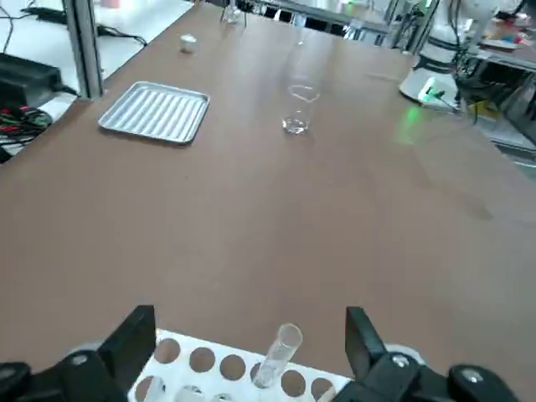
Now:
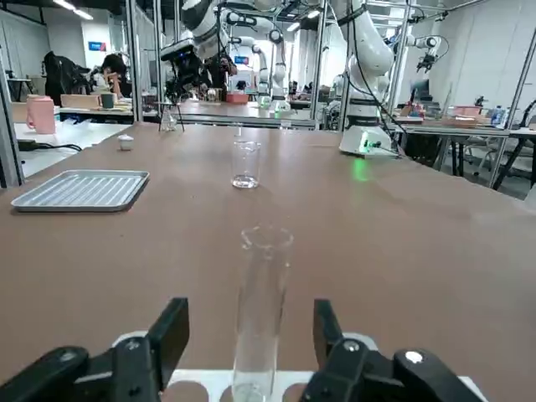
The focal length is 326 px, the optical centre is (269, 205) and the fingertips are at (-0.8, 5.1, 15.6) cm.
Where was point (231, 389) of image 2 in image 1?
[257, 367]
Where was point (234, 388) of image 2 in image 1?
[261, 367]
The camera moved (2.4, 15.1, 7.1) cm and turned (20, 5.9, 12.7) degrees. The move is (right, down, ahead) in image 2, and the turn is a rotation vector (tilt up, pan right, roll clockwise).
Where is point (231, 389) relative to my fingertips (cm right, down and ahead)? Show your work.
Match in image 1: (257, 367)
Lens distortion: small
Without the rotation = (257, 367) rotated by (-20, -5.9, -12.7) degrees = (277, 550)
Shift in y = 550 - 389 = 161 px
Pixels from centre = 550 - 205 = 345 px
Depth = (focal length × move down - pixels from centre × move ahead) / shift = (326 × 15.1 - 345 × 7.1) / 161 = (4922.6 - 2449.5) / 161 = 2473.1 / 161 = 15.4 cm
Right of the camera = (x - centre x) × depth / focal length = (231 - 269) × 15.4 / 326 = -1.8 cm
Down from the camera = (y - centre y) × depth / focal length = (389 - 205) × 15.4 / 326 = 8.7 cm
From the fingertips = (right, down, depth) - fingertips = (-1.8, 8.7, 15.4) - (-0.8, 5.1, 15.6) = (-1.0, 3.6, -0.2) cm
Between the fingers? no
